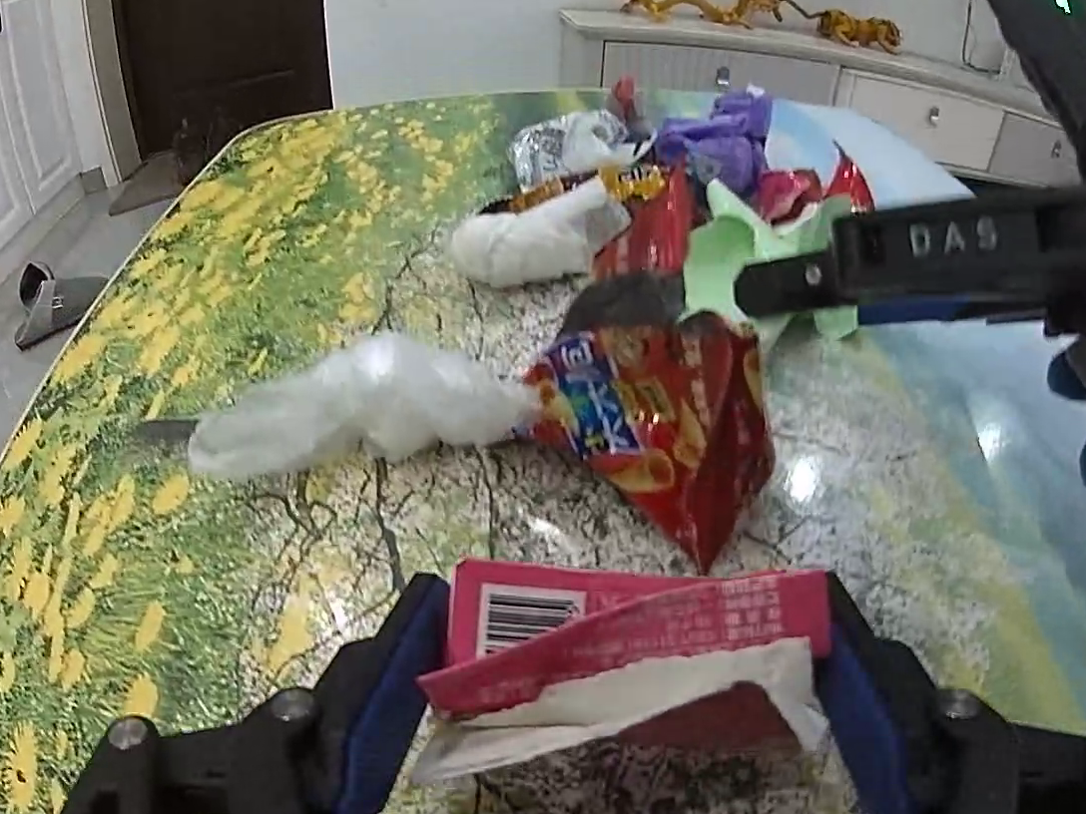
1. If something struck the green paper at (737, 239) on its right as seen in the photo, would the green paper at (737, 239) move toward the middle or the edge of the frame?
the middle
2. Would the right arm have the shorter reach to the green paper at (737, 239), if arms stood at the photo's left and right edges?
yes
